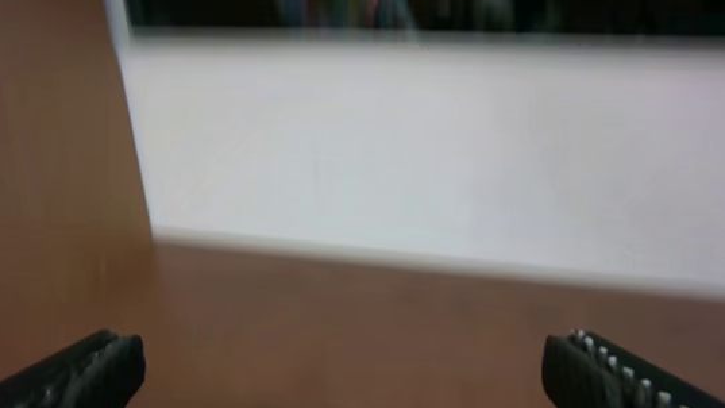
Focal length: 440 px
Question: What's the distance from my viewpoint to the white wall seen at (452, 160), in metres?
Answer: 0.737 metres or so.

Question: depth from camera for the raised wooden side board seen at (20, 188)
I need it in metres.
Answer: It's 0.597 metres away.

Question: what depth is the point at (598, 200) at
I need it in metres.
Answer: Close to 0.725 metres.

